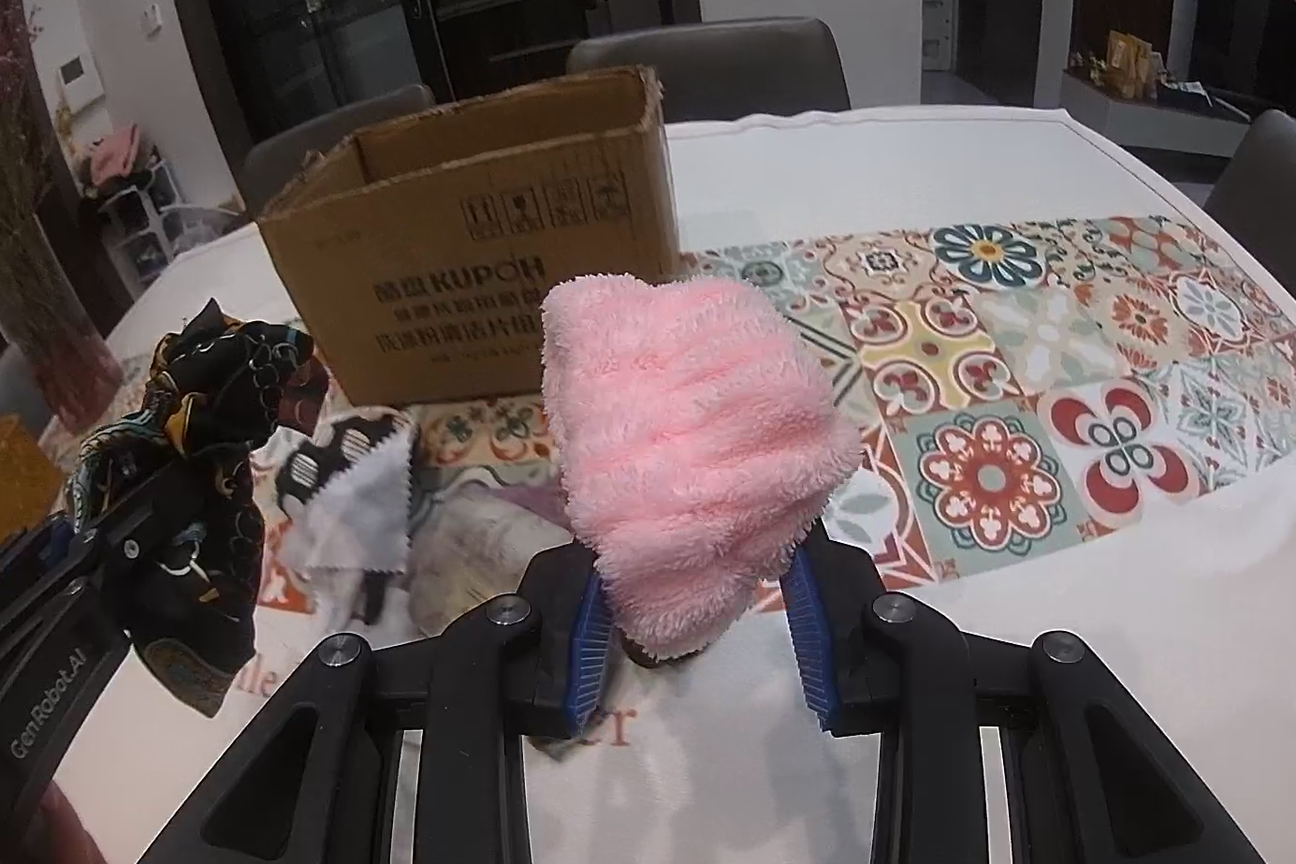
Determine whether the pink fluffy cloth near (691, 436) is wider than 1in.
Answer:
yes
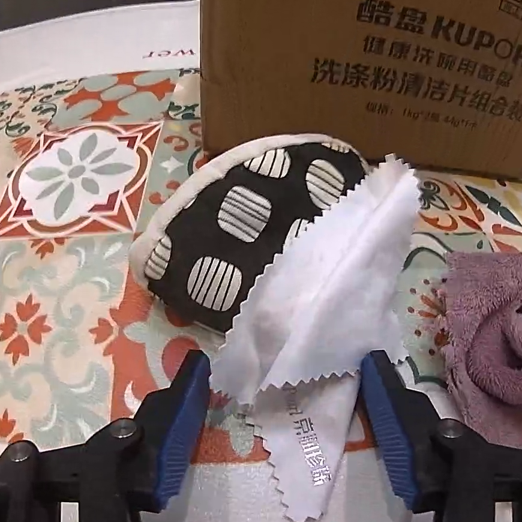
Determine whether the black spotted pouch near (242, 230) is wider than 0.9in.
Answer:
yes
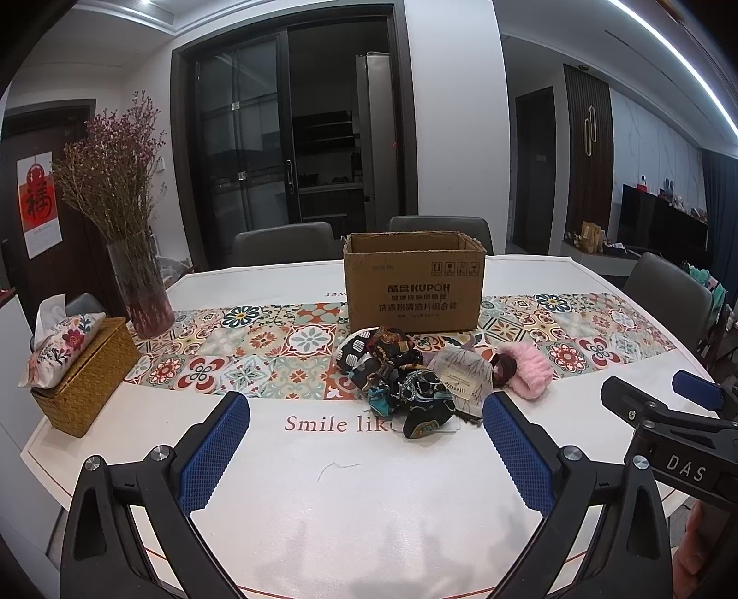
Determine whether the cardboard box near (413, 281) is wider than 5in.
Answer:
yes
